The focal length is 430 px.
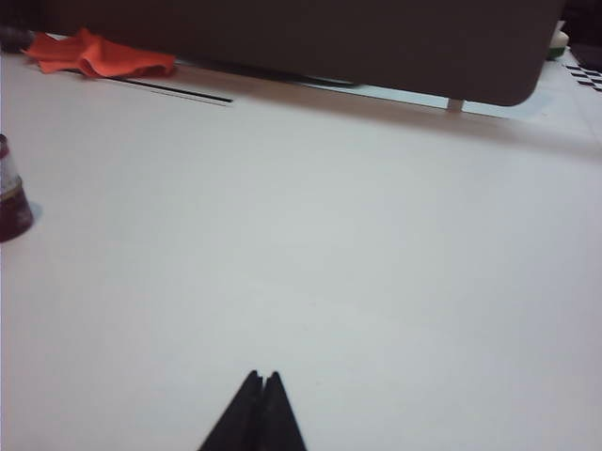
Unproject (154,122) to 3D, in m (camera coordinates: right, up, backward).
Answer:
(-0.199, 0.133, -0.562)

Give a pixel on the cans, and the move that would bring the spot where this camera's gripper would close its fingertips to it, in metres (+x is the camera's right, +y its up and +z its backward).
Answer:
[11,193], offset (-0.224, 0.062, -0.243)

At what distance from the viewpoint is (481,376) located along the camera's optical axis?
10.41 inches

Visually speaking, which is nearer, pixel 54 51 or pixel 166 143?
pixel 166 143

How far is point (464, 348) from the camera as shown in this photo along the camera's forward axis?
0.282 metres

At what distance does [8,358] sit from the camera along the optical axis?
254 millimetres

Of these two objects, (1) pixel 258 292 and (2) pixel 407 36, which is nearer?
(1) pixel 258 292

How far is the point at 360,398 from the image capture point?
24.7 centimetres

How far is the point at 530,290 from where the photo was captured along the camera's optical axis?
13.13 inches

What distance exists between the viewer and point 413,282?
0.333m

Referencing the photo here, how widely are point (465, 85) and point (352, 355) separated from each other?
510mm

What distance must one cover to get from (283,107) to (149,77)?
0.254 metres

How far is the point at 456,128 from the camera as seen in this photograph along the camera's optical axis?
0.612 metres

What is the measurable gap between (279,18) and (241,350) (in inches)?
22.42

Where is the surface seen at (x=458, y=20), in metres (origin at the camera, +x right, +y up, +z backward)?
(0.209, 0.281, -0.591)

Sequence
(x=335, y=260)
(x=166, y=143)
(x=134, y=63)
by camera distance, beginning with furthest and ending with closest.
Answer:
(x=134, y=63)
(x=166, y=143)
(x=335, y=260)

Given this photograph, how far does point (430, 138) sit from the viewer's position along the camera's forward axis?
576mm

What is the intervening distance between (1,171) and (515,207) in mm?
459
